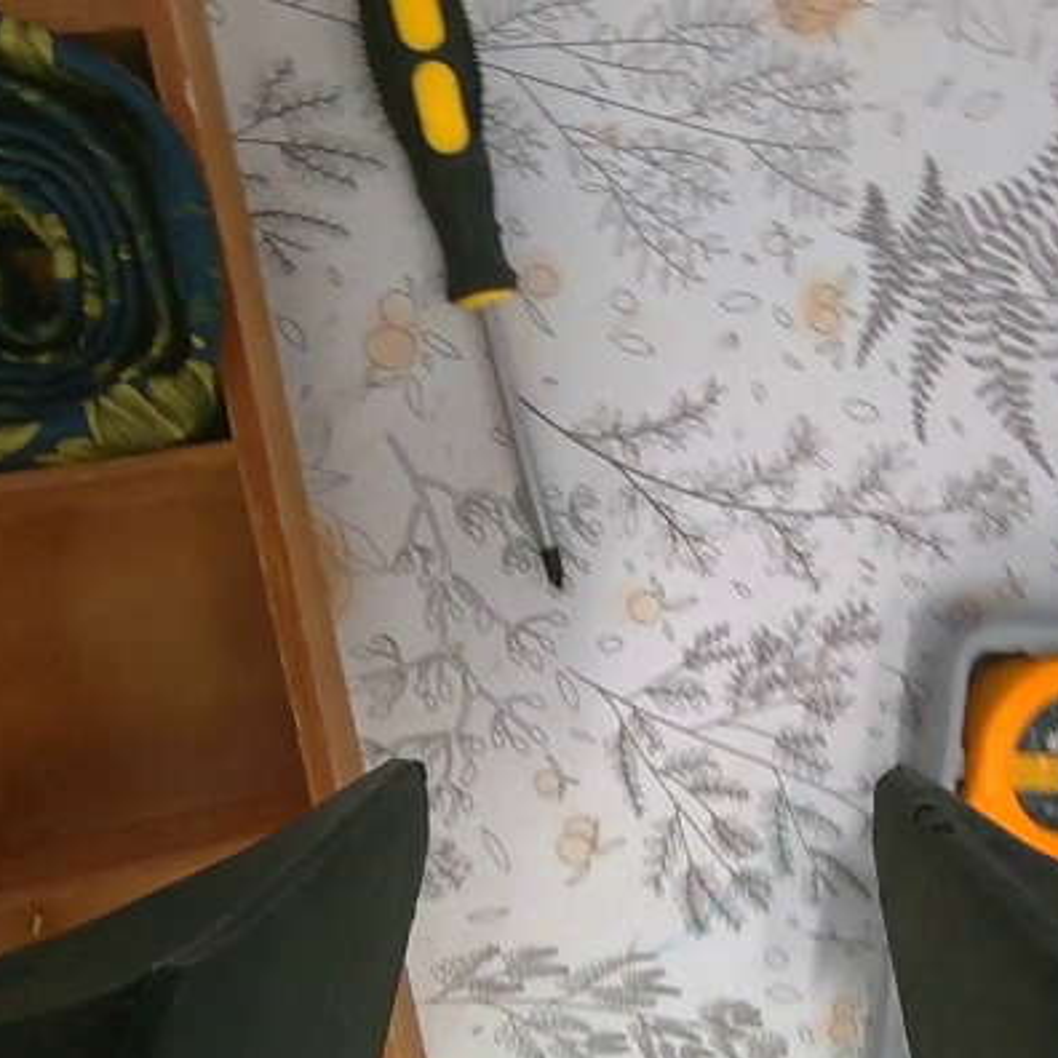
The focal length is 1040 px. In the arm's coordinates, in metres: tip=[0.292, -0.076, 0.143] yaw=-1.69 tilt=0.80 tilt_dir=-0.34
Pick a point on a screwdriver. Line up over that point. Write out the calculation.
Screwdriver: at (418, 41)
Going straight down, the gripper lands at: (544, 674)
Offset right in the picture ≈ -0.031 m
Offset up in the picture ≈ 0.147 m
Picture right, in the arm's axes = (cos(yaw), sin(yaw)) = (cos(-1.69), sin(-1.69)) = (-0.119, -0.993)
Picture up, in the arm's axes = (-sin(yaw), cos(yaw)) = (0.993, -0.119)
Move = offset right × picture right + offset up × picture up = -0.031 × (-0.119, -0.993) + 0.147 × (0.993, -0.119) = (0.150, 0.013) m
Goal = tip + move = (0.292, -0.076) + (0.150, 0.013) = (0.442, -0.063) m
Distance to move = √(0.150² + 0.013²) = 0.151 m
Lined up to begin with (within 0.02 m)? 0.151 ≥ 0.02, so no
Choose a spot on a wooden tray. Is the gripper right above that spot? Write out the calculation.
Wooden tray: at (86, 655)
Going straight down, the gripper lands at: (544, 674)
Offset right in the picture ≈ -0.112 m
Offset up in the picture ≈ 0.007 m
Picture right, in the arm's axes = (cos(yaw), sin(yaw)) = (cos(-1.69), sin(-1.69)) = (-0.119, -0.993)
Picture up, in the arm's axes = (-sin(yaw), cos(yaw)) = (0.993, -0.119)
Move = offset right × picture right + offset up × picture up = -0.112 × (-0.119, -0.993) + 0.007 × (0.993, -0.119) = (0.020, 0.110) m
Goal = tip + move = (0.292, -0.076) + (0.020, 0.110) = (0.312, 0.034) m
Distance to move = √(0.020² + 0.110²) = 0.112 m
Lined up (within 0.02 m)? 0.112 ≥ 0.02, so no
